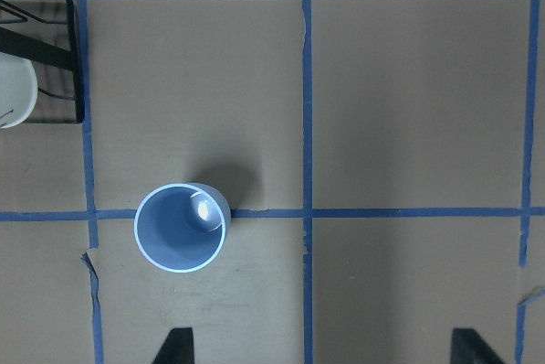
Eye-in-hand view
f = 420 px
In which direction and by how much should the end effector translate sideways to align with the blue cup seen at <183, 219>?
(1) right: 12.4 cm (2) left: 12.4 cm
2
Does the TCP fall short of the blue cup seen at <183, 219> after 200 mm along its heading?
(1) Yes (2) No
1
